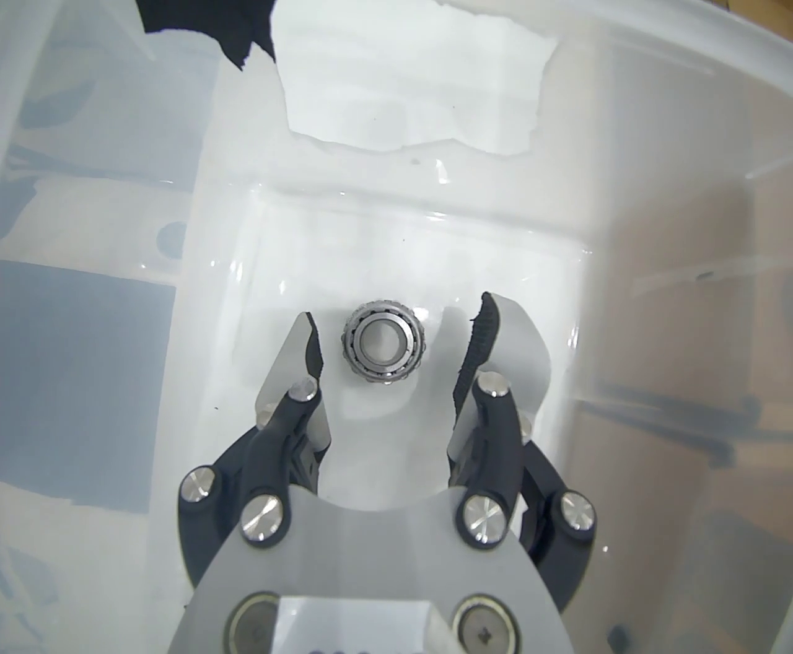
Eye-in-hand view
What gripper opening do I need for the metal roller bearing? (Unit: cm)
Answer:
3.5 cm
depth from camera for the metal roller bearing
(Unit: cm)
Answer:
12.8 cm
